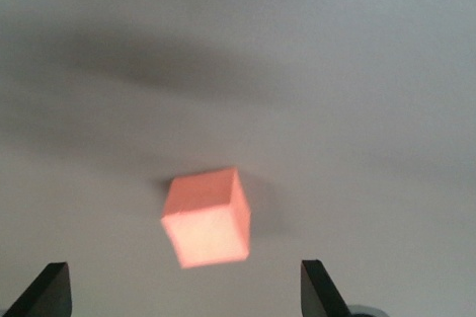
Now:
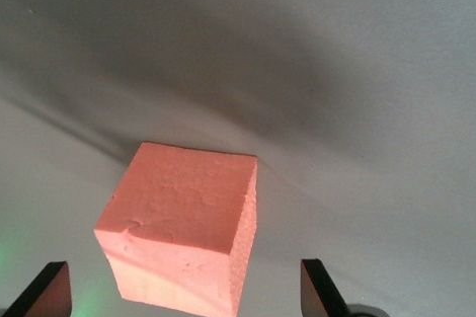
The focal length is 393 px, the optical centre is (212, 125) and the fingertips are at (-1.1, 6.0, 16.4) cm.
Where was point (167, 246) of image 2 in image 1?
[199, 213]
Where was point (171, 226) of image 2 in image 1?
[199, 203]
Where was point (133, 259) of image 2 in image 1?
[185, 230]
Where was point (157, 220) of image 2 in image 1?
[192, 204]
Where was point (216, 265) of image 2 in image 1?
[226, 216]
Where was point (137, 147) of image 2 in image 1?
[170, 182]
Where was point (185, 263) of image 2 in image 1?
[211, 219]
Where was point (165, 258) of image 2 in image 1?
[200, 223]
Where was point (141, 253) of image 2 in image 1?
[188, 224]
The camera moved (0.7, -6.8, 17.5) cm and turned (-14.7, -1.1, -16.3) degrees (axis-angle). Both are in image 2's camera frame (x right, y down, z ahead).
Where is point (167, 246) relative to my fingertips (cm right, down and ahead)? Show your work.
In image 1: (199, 213)
Lens distortion: small
Without the rotation = (199, 213) rotated by (14.7, 1.1, 16.3) degrees = (197, 106)
Shift in y = 106 - 246 = -140 px
Pixels from centre = 106 - 125 = -19 px
Depth = (focal length · move down - pixels from centre · move ahead) / shift = (393 · (-6.8) - (-19) · 17.5) / (-140) = (-2672.4 - (-332.5)) / (-140) = -2339.9 / (-140) = 16.7 cm
Right of the camera = (x - centre x) · depth / focal length = (167 - 212) · 16.7 / 393 = -1.9 cm
Down from the camera = (y - centre y) · depth / focal length = (246 - 125) · 16.7 / 393 = 5.1 cm
From the fingertips = (right, down, depth) - fingertips = (-1.9, 5.1, 16.7) - (-1.1, 6.0, 16.4) = (-0.8, -0.9, 0.3) cm
Between the fingers? yes
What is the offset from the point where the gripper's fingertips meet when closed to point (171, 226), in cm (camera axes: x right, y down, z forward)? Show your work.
In image 1: (199, 203)
Lens distortion: small
Without the rotation = (199, 203) rotated by (14.7, 1.1, 16.3) degrees = (200, 97)
Shift in y = 97 - 226 = -129 px
Pixels from centre = 97 - 125 = -28 px
Depth = (focal length · move down - pixels from centre · move ahead) / shift = (393 · (-6.8) - (-28) · 17.5) / (-129) = (-2672.4 - (-490)) / (-129) = -2182.4 / (-129) = 16.9 cm
Right of the camera = (x - centre x) · depth / focal length = (171 - 212) · 16.9 / 393 = -1.8 cm
Down from the camera = (y - centre y) · depth / focal length = (226 - 125) · 16.9 / 393 = 4.3 cm
From the fingertips = (right, down, depth) - fingertips = (-1.8, 4.3, 16.9) - (-1.1, 6.0, 16.4) = (-0.7, -1.7, 0.5) cm
Between the fingers? maybe
